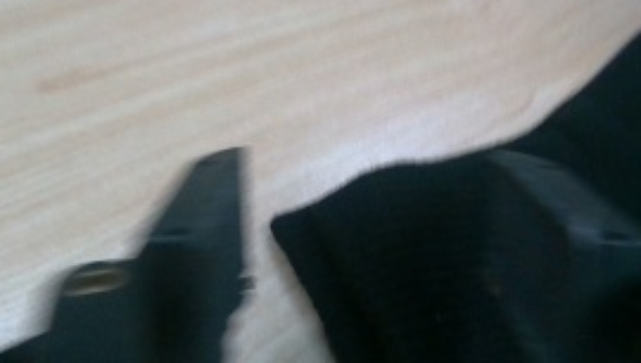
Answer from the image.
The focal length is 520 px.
What depth does the camera see the point at column 53, row 214 at (mm)? Reply in plain English.
Answer:
Measured from the camera, the point at column 53, row 214 is 150 mm away.
Depth-wise, the point at column 195, row 302 or the point at column 426, row 172: which comes first? Reply in plain English.
Answer:
In this photo, of the point at column 195, row 302 and the point at column 426, row 172, the one closer to the camera is the point at column 195, row 302.
I'm trying to figure out if the point at column 464, row 3 or the point at column 601, row 119 is closer to the camera. Which? Reply in plain English.
Answer:
Of the point at column 464, row 3 and the point at column 601, row 119, the lower depth value goes to the point at column 601, row 119.
What's the distance to the point at column 381, row 88 from the camera position (mm)? Reply in plain English.
Answer:
The estimated depth of the point at column 381, row 88 from the camera is 189 mm.
Estimate depth: the point at column 627, row 359. Use mm. Reply in plain English.
Answer:
The depth of the point at column 627, row 359 is 70 mm.
Measure the straight-line distance from the point at column 464, row 3 to the point at column 53, row 214. Use mm. Reply in plain English.
Answer:
The Euclidean distance from the point at column 464, row 3 to the point at column 53, row 214 measures 182 mm.
